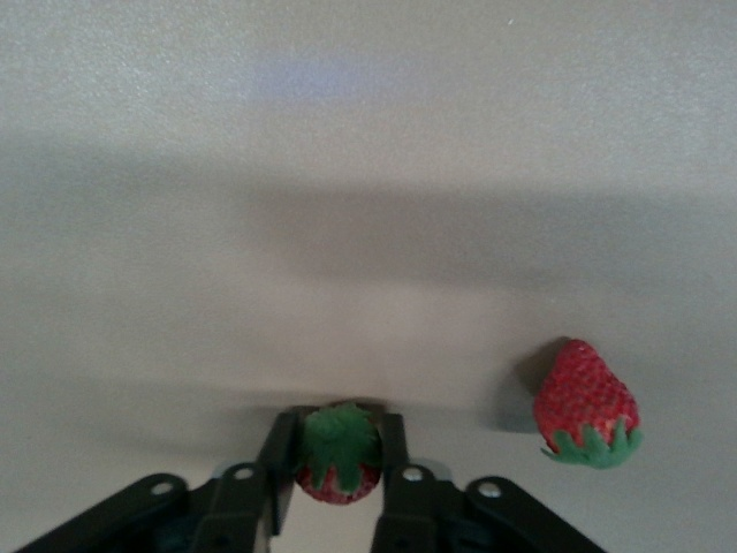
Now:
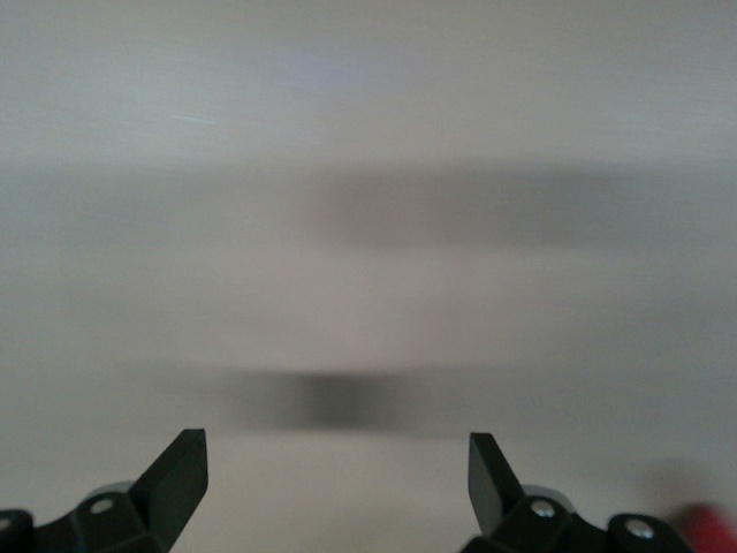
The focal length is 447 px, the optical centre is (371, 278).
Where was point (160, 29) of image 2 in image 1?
out of view
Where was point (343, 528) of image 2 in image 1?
[74, 360]
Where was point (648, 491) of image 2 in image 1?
[491, 327]
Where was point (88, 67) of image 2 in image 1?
out of view
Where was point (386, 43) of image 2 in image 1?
out of view
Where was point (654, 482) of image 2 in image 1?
[499, 314]
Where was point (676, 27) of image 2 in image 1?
out of view
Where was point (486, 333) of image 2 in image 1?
[258, 50]
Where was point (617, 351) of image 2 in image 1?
[448, 99]
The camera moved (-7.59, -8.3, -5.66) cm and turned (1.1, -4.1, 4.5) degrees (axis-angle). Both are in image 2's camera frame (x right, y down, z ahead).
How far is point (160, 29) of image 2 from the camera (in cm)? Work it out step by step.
In image 1: out of view, so can't triangulate
Estimated depth ≈ 15.8 cm
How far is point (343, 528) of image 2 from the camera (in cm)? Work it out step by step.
In image 1: (74, 360)
Lens distortion: small
Corrected for the turn = (74, 360) rotated by (-1.1, 4.1, -4.5) degrees = (124, 386)
Parallax in x = 124 - 343 = -219 px
Pixels from centre = 124 - 371 = -247 px
Depth = (focal length · move right - pixels from centre · move ahead) / parallax = (447 · (-7.59) - (-247) · (-5.66)) / (-219) = (-3392.73 - 1398.02) / (-219) = -4790.75 / (-219) = 21.9 cm
